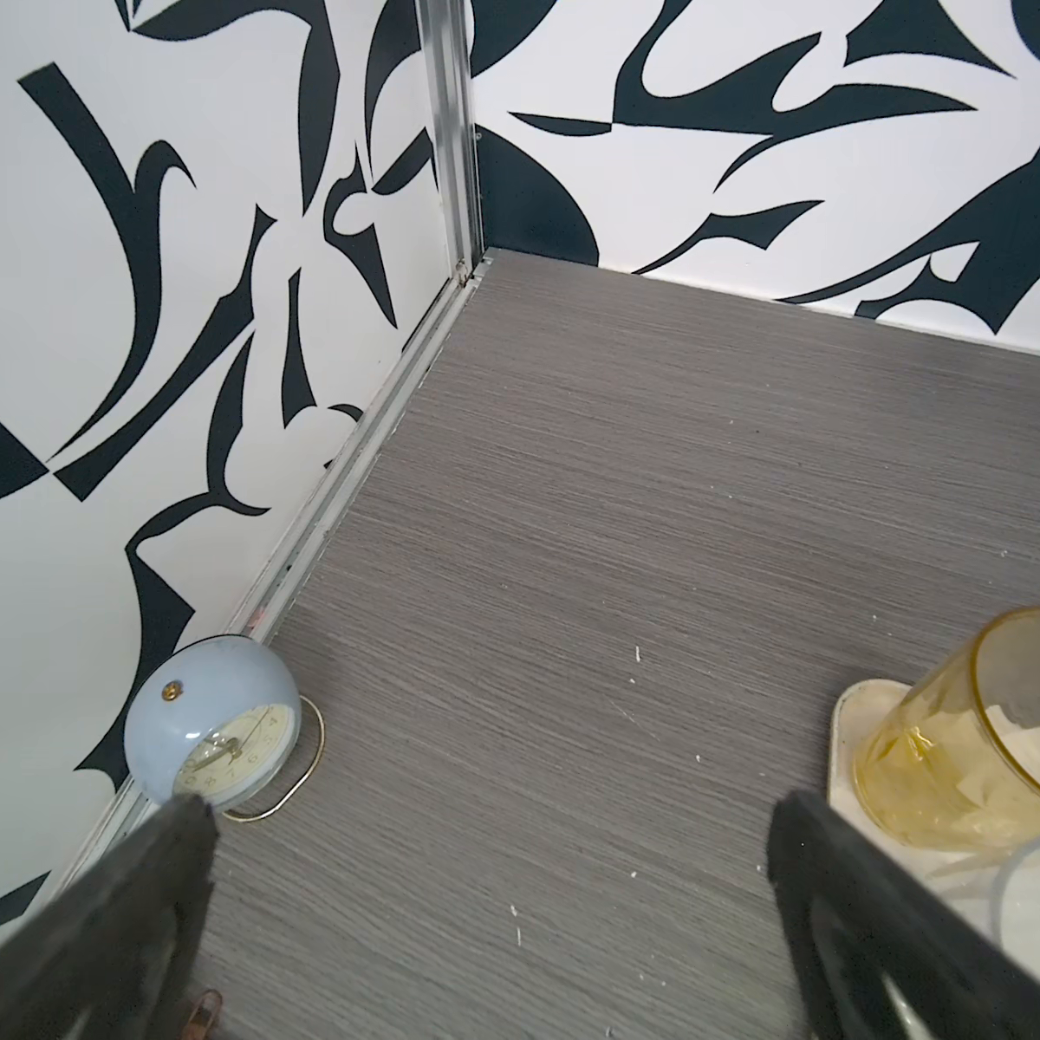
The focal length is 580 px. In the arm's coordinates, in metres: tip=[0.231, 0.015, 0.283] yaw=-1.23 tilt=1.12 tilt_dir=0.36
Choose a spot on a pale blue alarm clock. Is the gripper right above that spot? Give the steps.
Pale blue alarm clock: at (214, 717)
Going straight down, the gripper lands at: (502, 930)
Offset right in the image ≈ -0.141 m
Offset up in the image ≈ 0.080 m
Image right, in the arm's axes = (cos(yaw), sin(yaw)) = (cos(-1.23), sin(-1.23)) = (0.334, -0.942)
Image up, in the arm's axes = (-sin(yaw), cos(yaw)) = (0.942, 0.334)
Move = offset right · image right + offset up · image up = -0.141 · (0.334, -0.942) + 0.080 · (0.942, 0.334) = (0.028, 0.160) m
New position = tip + move = (0.231, 0.015) + (0.028, 0.160) = (0.259, 0.175) m
Length of the move = √(0.028² + 0.160²) = 0.162 m
Lined up (within 0.02 m)? 0.162 ≥ 0.02, so no
